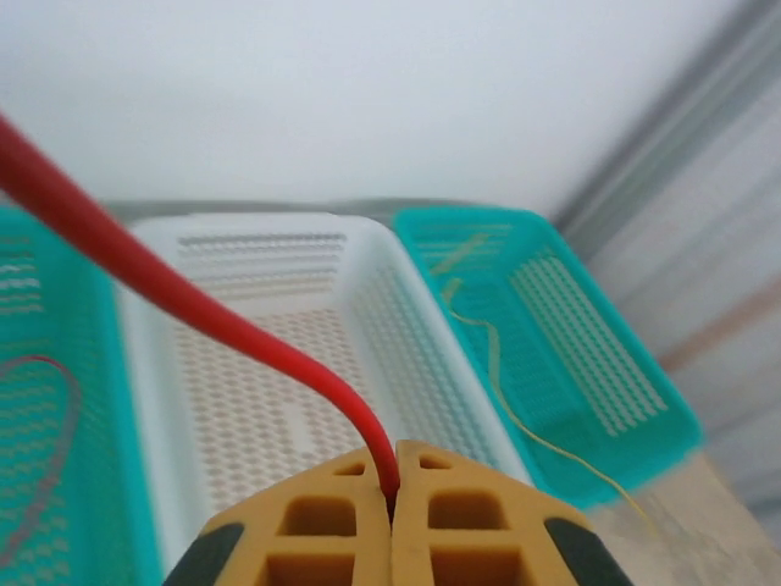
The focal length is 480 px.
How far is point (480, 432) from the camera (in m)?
0.410
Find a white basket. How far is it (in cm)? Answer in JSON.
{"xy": [332, 283], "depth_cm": 53.7}
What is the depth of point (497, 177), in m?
0.740
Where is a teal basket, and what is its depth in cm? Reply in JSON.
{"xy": [583, 385], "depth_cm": 61.0}
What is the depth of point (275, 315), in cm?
50.8
